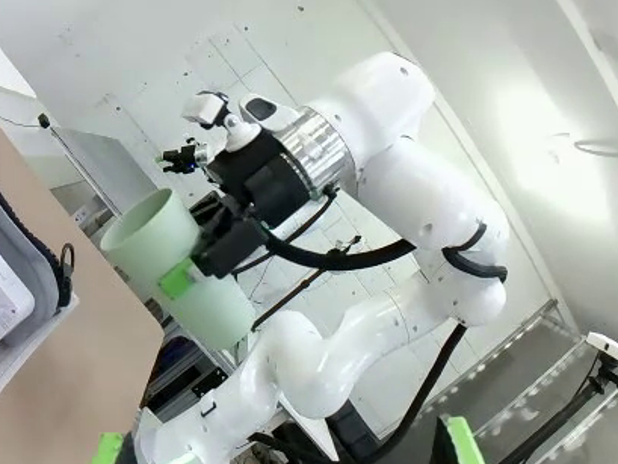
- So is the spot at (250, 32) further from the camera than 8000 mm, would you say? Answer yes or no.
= No.
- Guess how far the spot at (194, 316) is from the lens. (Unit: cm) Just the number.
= 47.6
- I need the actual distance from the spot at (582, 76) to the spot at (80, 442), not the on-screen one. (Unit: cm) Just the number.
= 258.0
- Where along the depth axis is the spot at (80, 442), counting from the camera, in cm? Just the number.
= 53.8
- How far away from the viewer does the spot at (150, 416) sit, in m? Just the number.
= 1.019
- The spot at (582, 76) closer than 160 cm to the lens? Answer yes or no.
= No.
